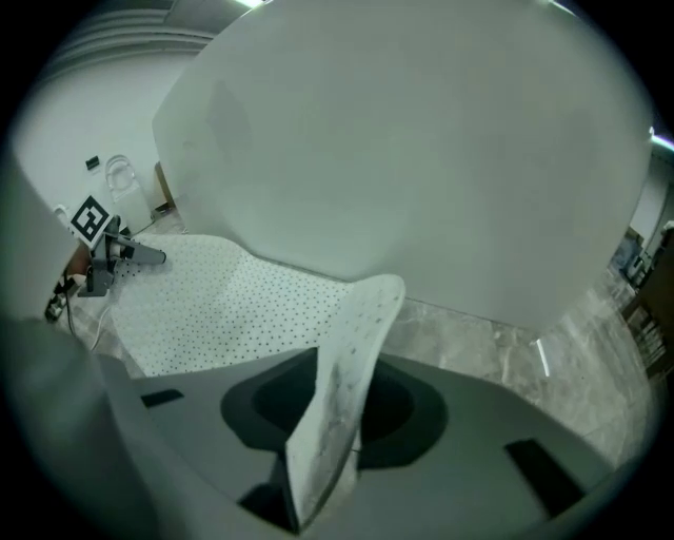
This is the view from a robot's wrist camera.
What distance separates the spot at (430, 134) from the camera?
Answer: approx. 6 inches
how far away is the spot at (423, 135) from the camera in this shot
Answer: approx. 6 inches
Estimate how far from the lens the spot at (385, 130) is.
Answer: approx. 7 inches
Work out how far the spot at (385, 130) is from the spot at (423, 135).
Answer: approx. 2 inches
